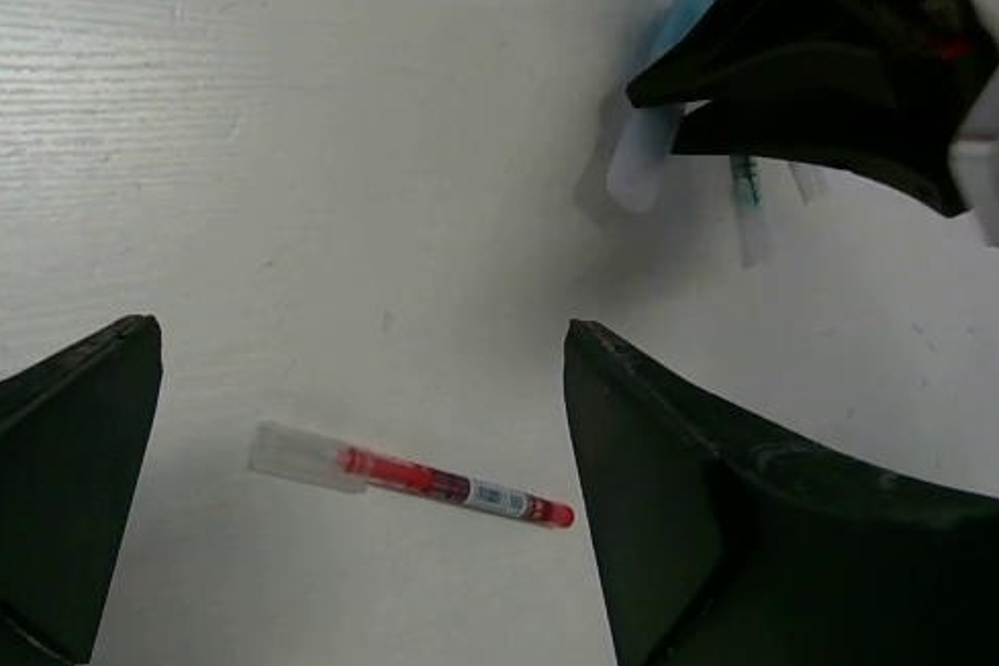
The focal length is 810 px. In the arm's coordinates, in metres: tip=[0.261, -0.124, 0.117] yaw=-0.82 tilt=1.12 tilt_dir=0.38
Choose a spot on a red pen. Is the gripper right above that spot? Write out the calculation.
Red pen: pixel (287, 452)
Spot straight below the gripper: (155, 335)
Error right in the image ≈ 0.044 m
Error up in the image ≈ -0.037 m
Image right, in the arm's axes = (cos(yaw), sin(yaw)) = (cos(-0.82), sin(-0.82)) = (0.682, -0.731)
Image up, in the arm's axes = (-sin(yaw), cos(yaw)) = (0.731, 0.682)
Move = error right * image right + error up * image up = 0.044 * (0.682, -0.731) + (-0.037) * (0.731, 0.682) = (0.003, -0.057) m
Goal = tip + move = (0.261, -0.124) + (0.003, -0.057) = (0.264, -0.181) m
Distance to move = sqrt(0.003^2 + (-0.057)^2) = 0.057 m
Lined up (within 0.02 m)? 0.057 >= 0.02, so no
